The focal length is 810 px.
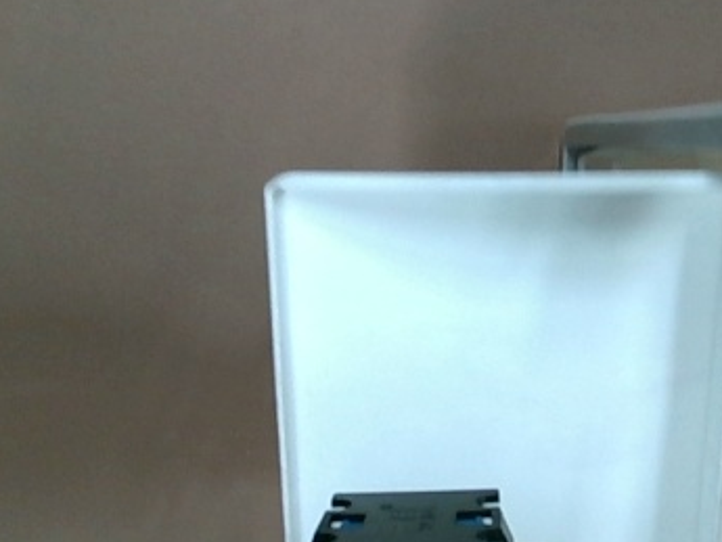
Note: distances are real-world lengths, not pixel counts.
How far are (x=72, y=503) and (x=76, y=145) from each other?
19.8cm

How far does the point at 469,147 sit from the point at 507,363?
0.169 meters

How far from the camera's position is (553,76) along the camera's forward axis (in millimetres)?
429

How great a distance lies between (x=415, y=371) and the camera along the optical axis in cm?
30.1

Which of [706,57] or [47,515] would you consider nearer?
[706,57]

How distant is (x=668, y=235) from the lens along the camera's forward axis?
0.292 m

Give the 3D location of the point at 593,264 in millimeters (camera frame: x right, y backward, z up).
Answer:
(87, -294, 2)

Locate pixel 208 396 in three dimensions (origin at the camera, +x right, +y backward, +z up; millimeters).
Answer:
(-83, -459, -70)

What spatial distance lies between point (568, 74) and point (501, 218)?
174 millimetres

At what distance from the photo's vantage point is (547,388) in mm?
304

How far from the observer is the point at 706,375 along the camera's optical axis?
30.2cm

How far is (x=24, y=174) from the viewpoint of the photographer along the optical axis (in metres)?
0.441

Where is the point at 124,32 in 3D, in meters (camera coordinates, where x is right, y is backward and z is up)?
(-0.117, -0.430, 0.120)

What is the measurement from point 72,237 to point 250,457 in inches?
5.97

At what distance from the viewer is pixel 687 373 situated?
11.90 inches

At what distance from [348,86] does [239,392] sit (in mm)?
176

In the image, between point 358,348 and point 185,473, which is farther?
point 185,473

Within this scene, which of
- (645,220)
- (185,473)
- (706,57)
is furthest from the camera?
(185,473)

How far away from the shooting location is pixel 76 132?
1.437 ft

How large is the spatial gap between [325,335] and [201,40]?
20.4 centimetres

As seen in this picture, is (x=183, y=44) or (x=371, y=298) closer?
(x=371, y=298)

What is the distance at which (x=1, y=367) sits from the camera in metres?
0.459

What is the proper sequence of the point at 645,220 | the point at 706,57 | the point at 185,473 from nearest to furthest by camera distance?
the point at 645,220 → the point at 706,57 → the point at 185,473
